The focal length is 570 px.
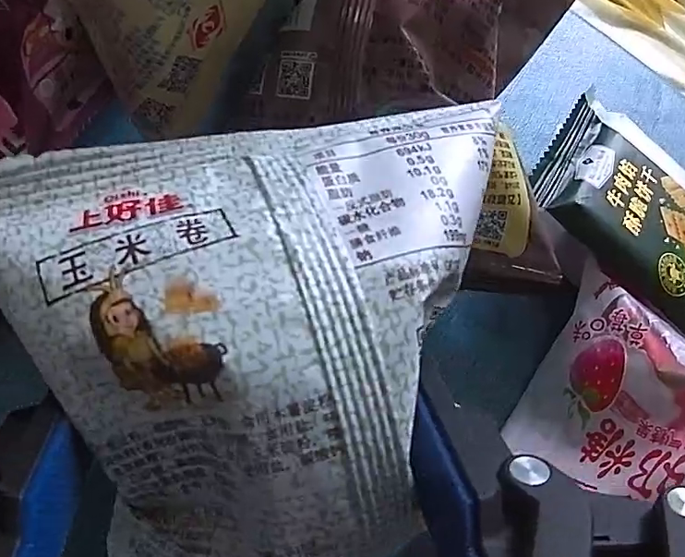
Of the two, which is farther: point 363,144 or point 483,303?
point 483,303

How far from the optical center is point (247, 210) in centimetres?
8.8

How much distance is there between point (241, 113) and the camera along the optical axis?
5.20 inches

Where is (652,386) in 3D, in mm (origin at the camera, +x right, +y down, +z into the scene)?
(79, 29, 127)

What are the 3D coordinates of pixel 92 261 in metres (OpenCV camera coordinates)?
(-0.039, -0.002, 0.082)

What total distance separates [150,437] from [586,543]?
0.067 meters

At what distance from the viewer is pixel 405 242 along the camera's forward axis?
0.293 feet

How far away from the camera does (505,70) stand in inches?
5.50

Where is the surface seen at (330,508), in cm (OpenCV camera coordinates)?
(-0.1, 3.7, 8.7)

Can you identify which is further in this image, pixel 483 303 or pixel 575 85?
pixel 575 85

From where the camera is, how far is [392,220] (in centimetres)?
9.0

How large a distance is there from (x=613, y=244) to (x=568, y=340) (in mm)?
29

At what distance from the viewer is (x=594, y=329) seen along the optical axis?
5.59 inches

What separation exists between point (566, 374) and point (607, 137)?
73mm

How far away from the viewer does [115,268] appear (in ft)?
0.270

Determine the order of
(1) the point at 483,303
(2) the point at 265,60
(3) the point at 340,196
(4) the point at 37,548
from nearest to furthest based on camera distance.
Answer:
(4) the point at 37,548 → (3) the point at 340,196 → (2) the point at 265,60 → (1) the point at 483,303

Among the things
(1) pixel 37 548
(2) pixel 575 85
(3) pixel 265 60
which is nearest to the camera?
(1) pixel 37 548

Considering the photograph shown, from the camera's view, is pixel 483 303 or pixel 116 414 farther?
pixel 483 303

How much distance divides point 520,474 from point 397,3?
102 mm

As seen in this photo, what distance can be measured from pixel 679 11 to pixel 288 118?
0.696m

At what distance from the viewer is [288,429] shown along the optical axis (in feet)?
0.271

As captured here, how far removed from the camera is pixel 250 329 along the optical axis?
0.269ft

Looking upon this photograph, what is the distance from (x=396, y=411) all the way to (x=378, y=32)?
0.083 meters
